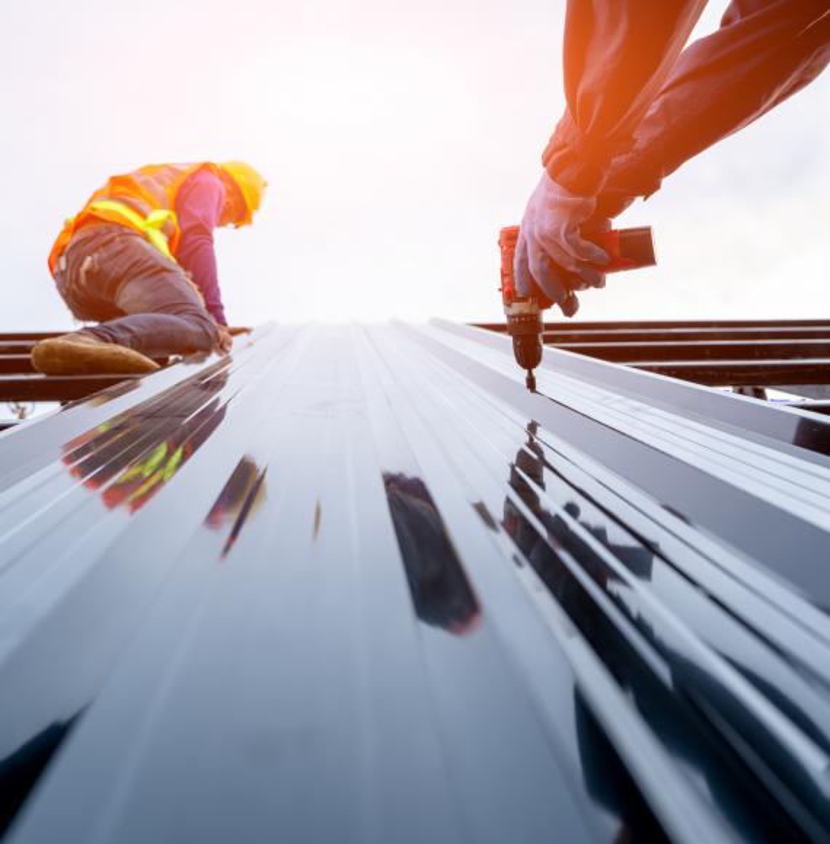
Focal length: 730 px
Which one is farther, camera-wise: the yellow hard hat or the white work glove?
the yellow hard hat
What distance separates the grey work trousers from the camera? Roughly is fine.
1.44 metres
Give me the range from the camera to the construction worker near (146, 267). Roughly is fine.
1.43 metres
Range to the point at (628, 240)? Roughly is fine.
0.91 metres
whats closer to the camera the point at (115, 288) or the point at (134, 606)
the point at (134, 606)
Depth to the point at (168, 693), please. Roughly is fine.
0.49 metres
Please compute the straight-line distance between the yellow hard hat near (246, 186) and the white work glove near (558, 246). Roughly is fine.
1.21 metres
